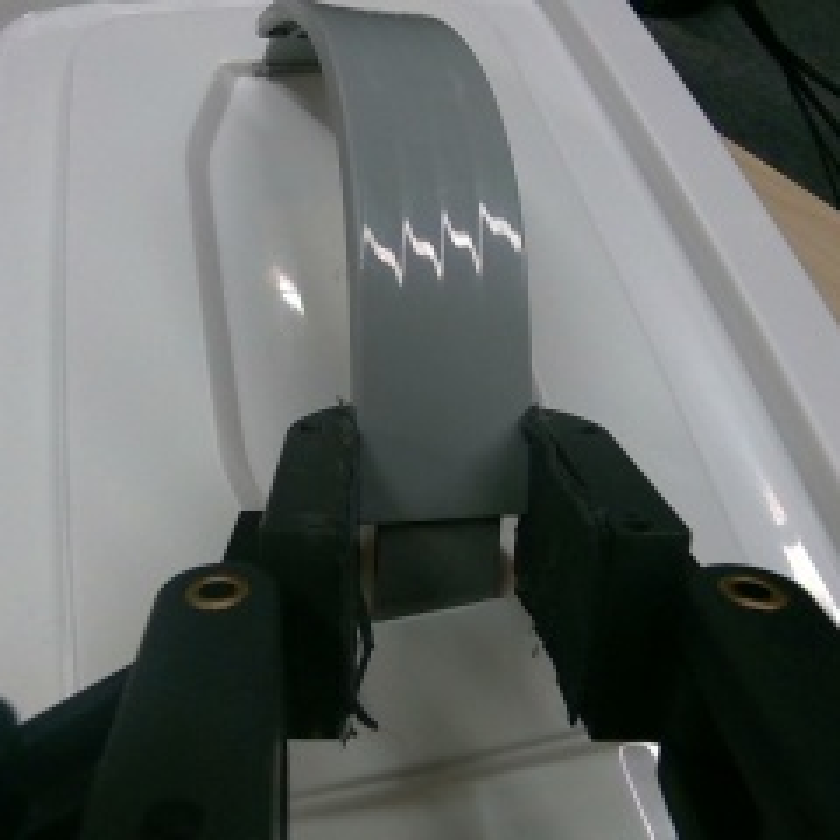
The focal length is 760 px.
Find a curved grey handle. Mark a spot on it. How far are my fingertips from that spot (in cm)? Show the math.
Where the fingertips would meet: at (437, 463), depth ≈ 11.2 cm
Curved grey handle: at (435, 253), depth ≈ 9.4 cm
Ahead = object depth − fingertip depth = 9.4 − 11.2 = -1.8 cm
Right of the fingertips ≈ -0.2 cm
Down from the fingertips ≈ -2.7 cm
Total distance = √(ahead² + right² + down²) = √((-1.8)² + (-0.2)² + (-2.7)²) = 3.3 cm
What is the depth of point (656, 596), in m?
0.07
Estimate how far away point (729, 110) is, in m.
1.33
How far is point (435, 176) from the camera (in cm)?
9.8
